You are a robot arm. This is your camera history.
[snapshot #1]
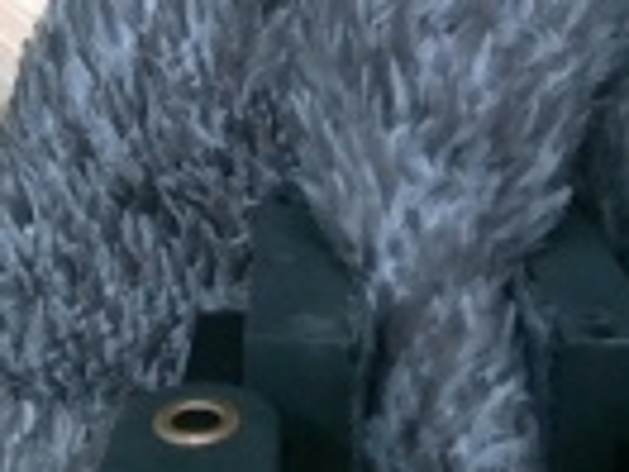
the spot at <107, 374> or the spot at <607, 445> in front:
the spot at <607, 445>
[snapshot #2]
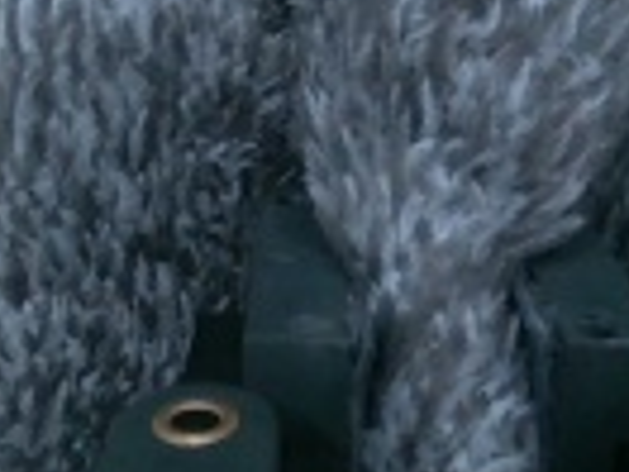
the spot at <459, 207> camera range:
3 inches
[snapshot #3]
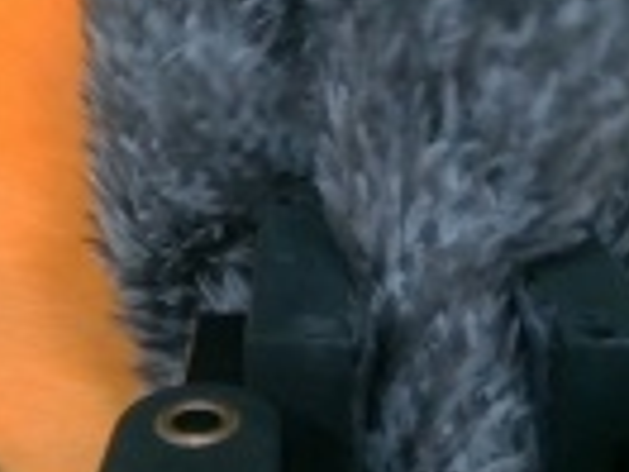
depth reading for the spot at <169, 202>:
4 inches
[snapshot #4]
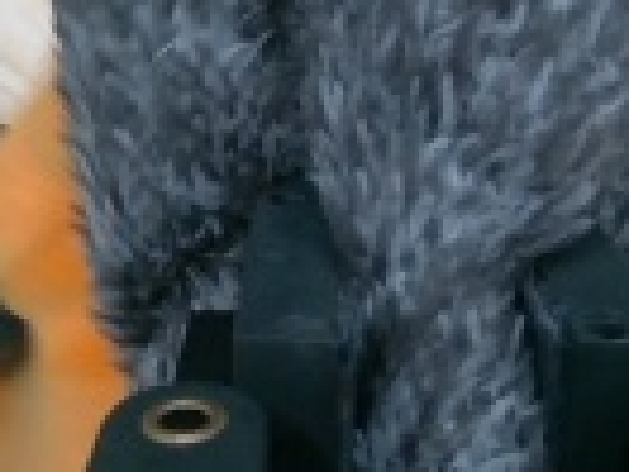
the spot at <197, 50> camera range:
4 inches
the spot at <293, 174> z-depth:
4 inches
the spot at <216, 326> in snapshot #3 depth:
4 inches
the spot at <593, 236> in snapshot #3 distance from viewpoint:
4 inches
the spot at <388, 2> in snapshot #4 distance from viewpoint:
3 inches
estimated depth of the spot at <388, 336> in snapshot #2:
3 inches
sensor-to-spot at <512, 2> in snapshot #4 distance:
3 inches
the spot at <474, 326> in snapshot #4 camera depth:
3 inches
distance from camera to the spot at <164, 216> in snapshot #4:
4 inches
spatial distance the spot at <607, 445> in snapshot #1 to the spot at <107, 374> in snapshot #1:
2 inches
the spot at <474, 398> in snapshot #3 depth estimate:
3 inches
